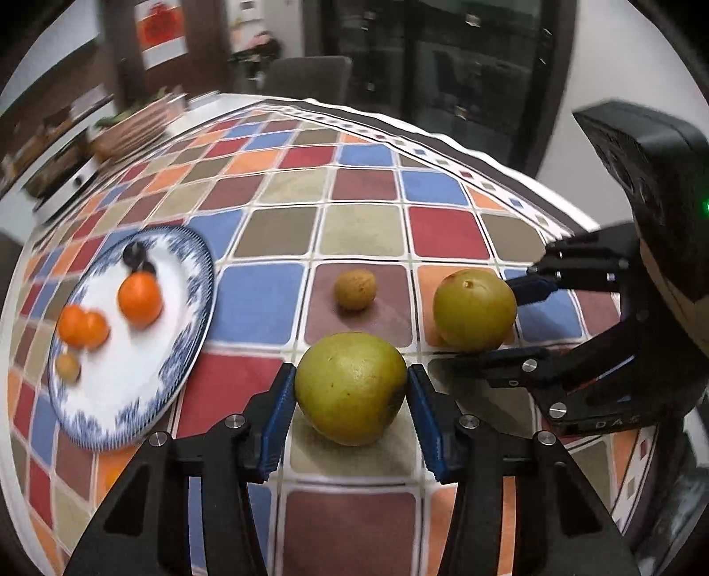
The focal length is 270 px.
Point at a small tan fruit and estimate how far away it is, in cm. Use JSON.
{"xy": [355, 286], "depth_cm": 16.1}
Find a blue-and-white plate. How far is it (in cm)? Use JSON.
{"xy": [131, 379], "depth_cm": 14.4}
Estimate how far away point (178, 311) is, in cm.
17.5
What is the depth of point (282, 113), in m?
0.453
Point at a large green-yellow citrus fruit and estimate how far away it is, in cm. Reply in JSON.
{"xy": [350, 380], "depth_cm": 9.7}
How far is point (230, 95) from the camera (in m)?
0.710
